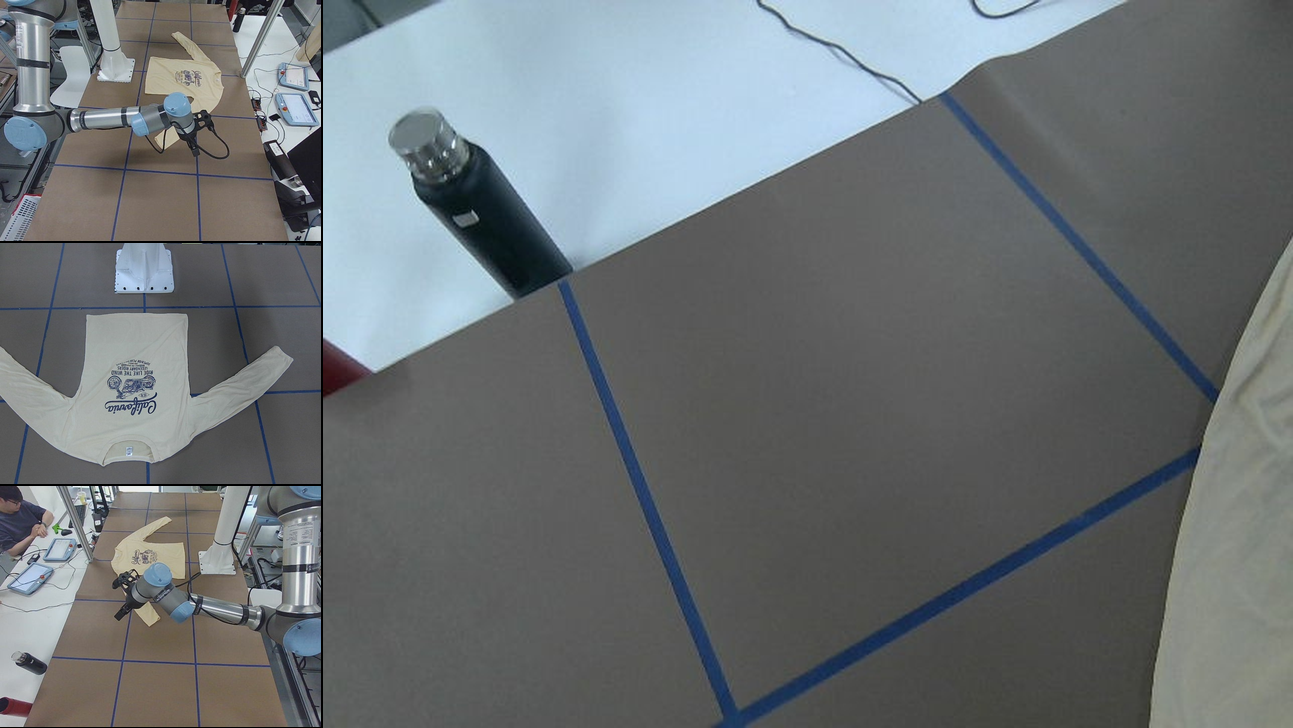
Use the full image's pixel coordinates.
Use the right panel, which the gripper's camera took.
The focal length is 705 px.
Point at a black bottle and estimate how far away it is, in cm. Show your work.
Pixel: (482, 211)
Edges: (446, 228), (506, 177)
Span in the image = √((506 − 446)² + (228 − 177)²) = 79 px
Actual span ≈ 6.9 cm
Depth = focal length × actual span ÷ span in the image = 705 × 6.9 ÷ 79 = 61.6 cm
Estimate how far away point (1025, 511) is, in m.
0.489
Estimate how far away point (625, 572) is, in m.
0.510
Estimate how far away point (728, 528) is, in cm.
51.4
